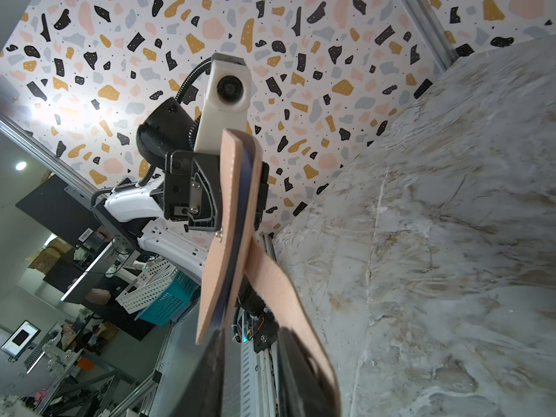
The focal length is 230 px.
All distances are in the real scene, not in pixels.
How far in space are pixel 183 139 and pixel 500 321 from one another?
1.268ft

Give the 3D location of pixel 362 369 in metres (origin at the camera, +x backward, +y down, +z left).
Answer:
(-0.332, 0.202, -0.112)

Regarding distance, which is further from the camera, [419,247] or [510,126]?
[510,126]

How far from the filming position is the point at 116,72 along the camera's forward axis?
0.627 m

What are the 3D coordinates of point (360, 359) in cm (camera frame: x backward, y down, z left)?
(-34.3, 19.6, -11.2)

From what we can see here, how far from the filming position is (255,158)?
0.098 meters

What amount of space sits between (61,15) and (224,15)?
44.7cm

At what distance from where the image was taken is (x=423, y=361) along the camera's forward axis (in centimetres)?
29.4

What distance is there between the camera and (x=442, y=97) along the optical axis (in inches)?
24.49

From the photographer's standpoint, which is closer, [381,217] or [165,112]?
[165,112]

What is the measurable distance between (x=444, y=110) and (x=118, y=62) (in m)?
0.857

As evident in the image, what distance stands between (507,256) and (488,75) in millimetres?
438

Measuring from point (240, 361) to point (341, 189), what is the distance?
47.3 cm

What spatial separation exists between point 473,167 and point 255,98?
1.780ft

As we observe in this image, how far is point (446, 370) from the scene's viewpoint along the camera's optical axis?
276 mm

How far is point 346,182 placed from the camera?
684 mm

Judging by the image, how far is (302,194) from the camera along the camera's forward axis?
0.820 metres

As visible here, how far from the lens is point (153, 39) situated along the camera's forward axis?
2.031 ft

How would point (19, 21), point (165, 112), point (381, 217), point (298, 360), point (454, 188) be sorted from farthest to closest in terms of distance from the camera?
point (19, 21), point (381, 217), point (454, 188), point (165, 112), point (298, 360)

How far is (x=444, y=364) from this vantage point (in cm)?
28.0

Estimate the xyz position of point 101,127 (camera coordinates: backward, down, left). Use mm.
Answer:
(-661, -235, 545)

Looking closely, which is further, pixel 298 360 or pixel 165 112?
pixel 165 112

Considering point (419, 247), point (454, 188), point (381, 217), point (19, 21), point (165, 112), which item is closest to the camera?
point (165, 112)
